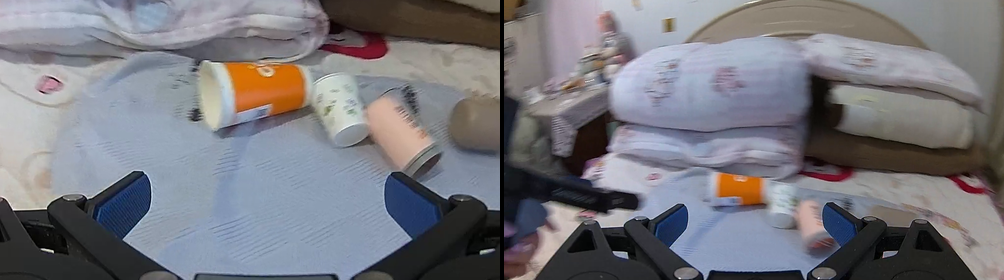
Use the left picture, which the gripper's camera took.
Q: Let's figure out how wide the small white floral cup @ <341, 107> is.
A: I'd put it at 6.1 centimeters.
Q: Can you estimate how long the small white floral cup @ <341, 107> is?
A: I'd put the small white floral cup @ <341, 107> at 9.9 centimeters.
